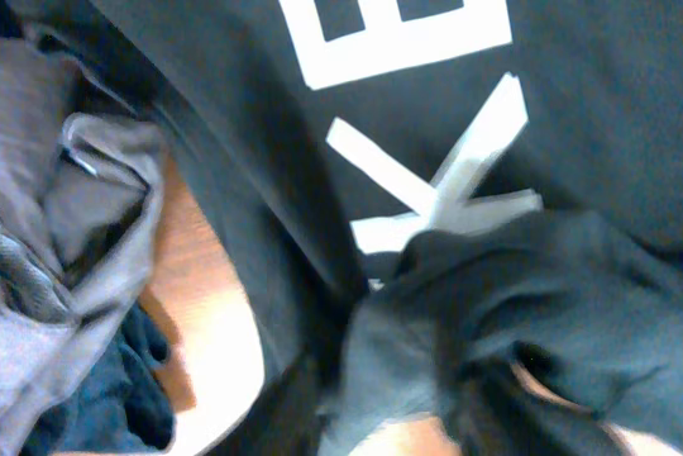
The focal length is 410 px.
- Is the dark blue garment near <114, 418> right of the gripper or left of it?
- It's left for the dark blue garment near <114, 418>.
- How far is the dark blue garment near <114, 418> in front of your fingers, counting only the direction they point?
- 3.3 in or so.
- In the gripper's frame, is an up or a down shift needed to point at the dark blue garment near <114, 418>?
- Shift down.
